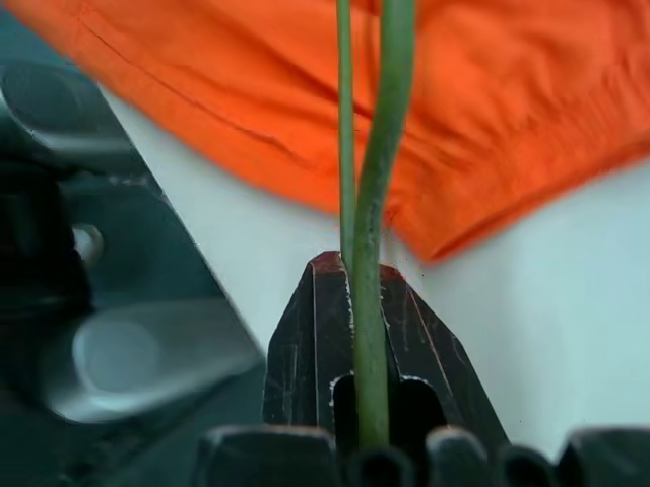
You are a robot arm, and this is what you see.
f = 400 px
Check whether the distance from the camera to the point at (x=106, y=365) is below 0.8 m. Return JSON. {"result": true}
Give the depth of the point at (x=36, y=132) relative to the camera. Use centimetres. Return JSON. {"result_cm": 37.5}
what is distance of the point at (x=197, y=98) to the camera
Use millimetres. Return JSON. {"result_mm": 196}
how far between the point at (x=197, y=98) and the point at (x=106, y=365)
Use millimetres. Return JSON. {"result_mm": 232}
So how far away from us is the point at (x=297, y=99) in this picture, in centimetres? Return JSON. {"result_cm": 18.6}
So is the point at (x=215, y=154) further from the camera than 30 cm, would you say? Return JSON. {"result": false}
